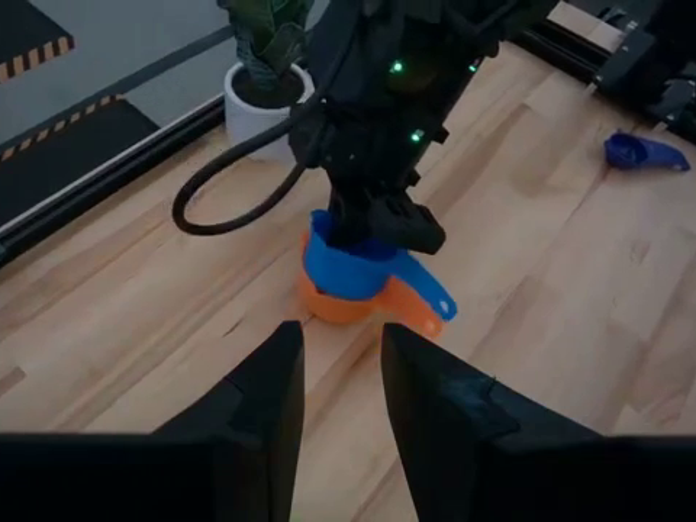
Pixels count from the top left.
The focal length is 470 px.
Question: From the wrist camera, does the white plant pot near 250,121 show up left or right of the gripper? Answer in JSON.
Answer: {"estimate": "left"}

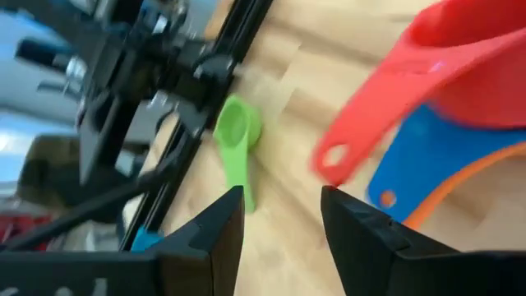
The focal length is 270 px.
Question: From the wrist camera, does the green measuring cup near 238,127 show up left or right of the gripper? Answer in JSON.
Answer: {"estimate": "left"}

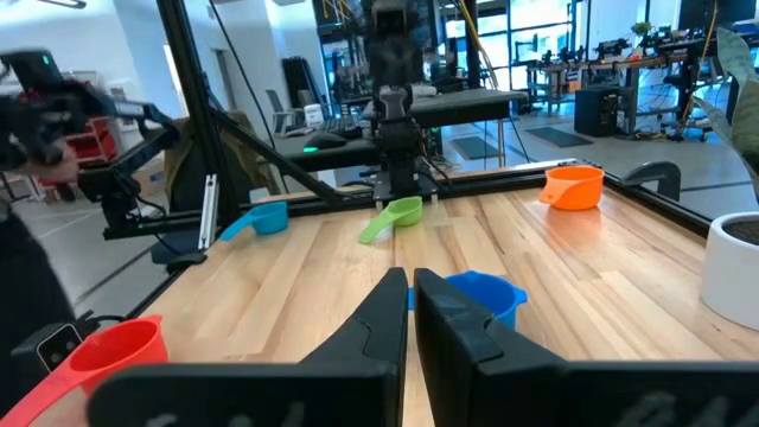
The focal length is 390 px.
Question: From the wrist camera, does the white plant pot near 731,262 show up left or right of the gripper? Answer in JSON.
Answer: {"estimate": "right"}

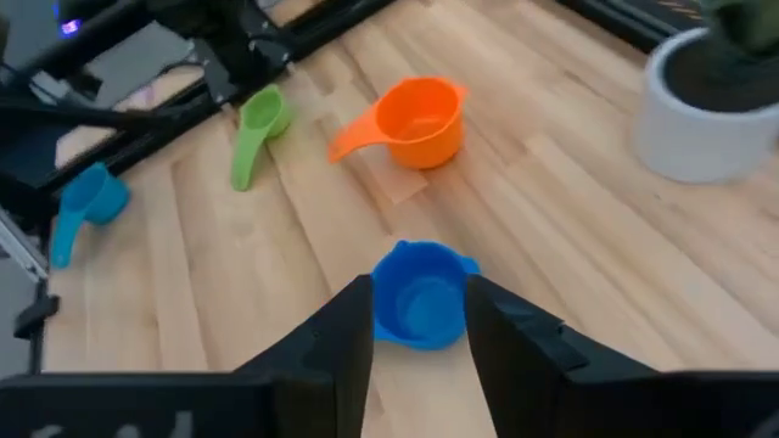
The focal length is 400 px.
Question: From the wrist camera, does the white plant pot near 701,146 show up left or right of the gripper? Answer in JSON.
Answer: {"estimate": "right"}

